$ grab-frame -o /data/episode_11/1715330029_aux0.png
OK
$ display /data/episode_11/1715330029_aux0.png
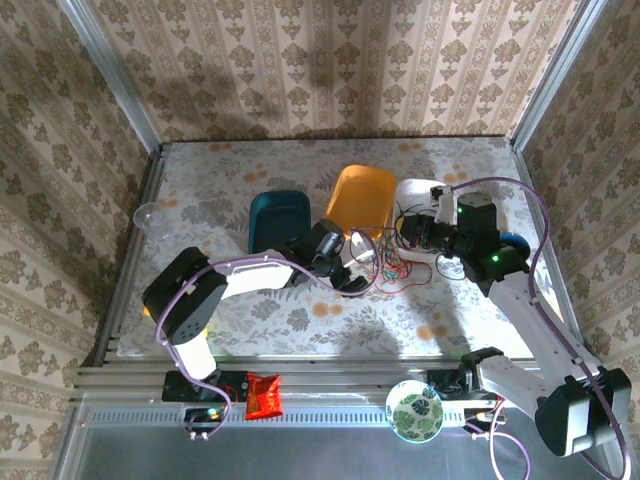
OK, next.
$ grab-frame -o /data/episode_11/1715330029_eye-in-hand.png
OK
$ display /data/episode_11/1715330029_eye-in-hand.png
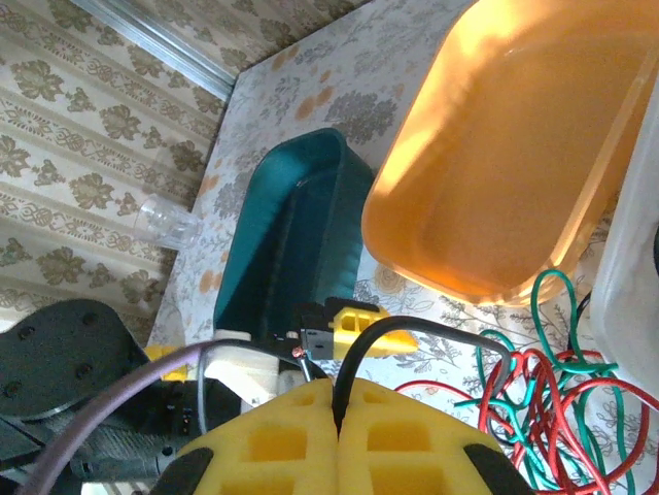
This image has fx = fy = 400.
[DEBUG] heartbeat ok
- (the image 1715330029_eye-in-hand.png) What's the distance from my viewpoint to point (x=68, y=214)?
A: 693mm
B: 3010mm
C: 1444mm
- A
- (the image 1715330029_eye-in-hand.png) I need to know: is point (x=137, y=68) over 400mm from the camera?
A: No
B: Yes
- B
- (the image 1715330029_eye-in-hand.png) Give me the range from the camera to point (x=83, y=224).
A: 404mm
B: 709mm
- B
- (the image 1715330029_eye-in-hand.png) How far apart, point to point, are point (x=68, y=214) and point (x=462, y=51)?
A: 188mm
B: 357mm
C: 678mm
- C
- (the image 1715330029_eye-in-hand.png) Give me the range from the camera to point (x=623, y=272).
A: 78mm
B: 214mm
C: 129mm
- B
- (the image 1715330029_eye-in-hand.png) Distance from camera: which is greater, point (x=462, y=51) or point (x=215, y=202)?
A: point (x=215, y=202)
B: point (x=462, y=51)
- A
